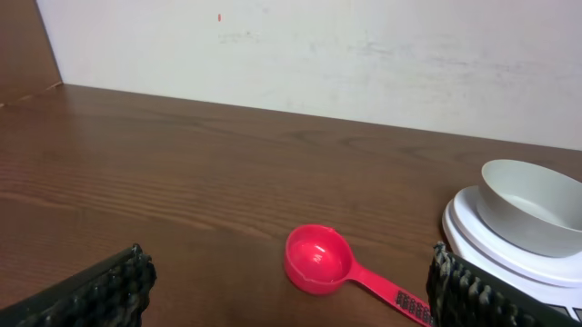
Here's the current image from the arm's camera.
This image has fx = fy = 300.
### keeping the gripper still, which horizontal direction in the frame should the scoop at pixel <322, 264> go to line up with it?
left

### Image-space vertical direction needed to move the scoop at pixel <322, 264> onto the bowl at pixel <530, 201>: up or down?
up

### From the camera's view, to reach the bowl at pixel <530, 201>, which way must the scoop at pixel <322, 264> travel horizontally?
right

